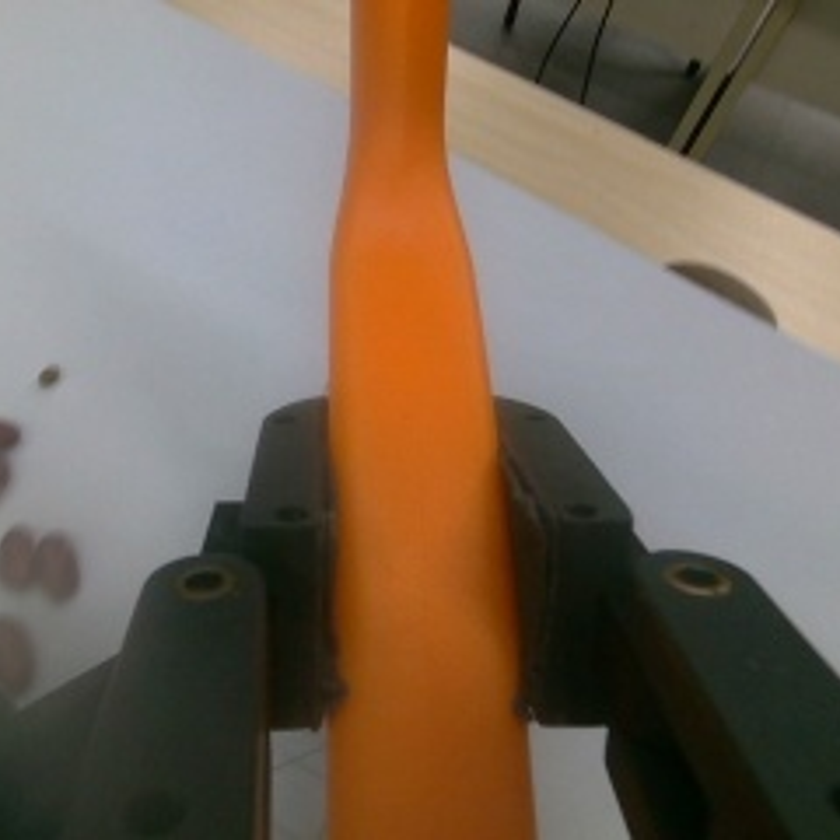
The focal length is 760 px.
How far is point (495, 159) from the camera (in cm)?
31.1
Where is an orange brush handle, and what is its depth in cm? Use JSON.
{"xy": [432, 771], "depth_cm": 7.4}
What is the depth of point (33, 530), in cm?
17.4
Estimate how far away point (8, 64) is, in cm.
27.4
